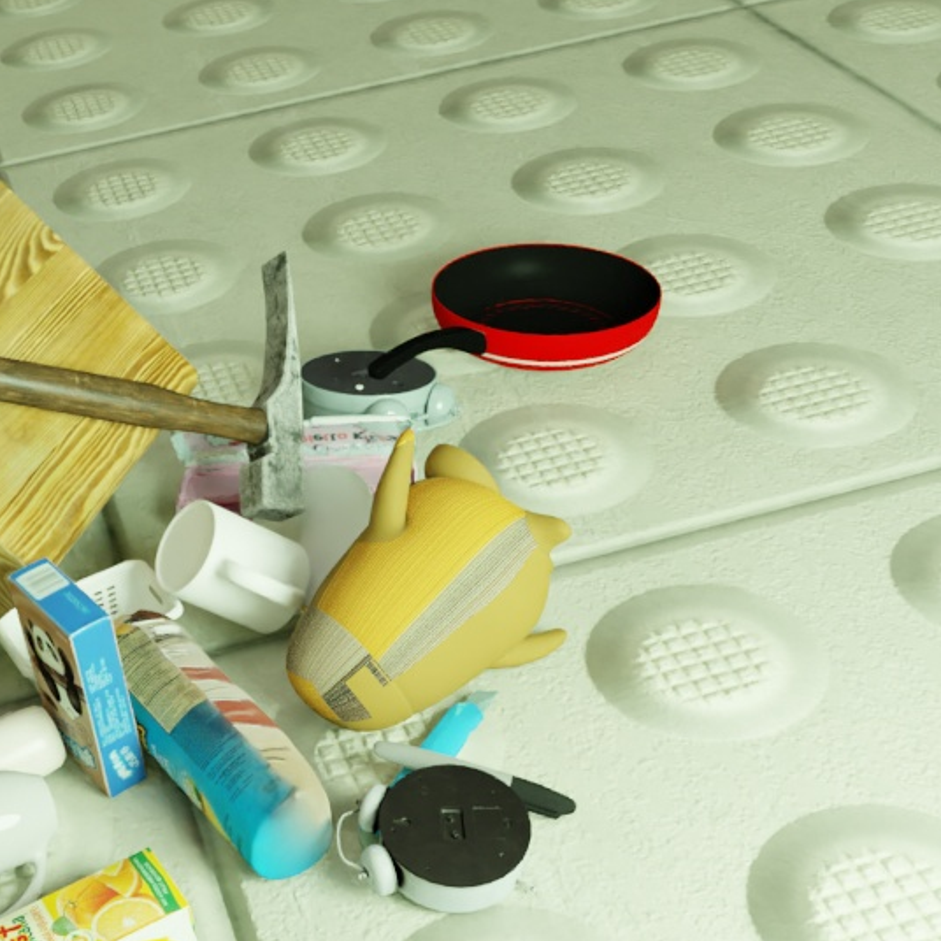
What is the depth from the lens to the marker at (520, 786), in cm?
105.8
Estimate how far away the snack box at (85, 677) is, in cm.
109.7
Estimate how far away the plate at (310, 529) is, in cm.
125.3
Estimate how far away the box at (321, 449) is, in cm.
132.6
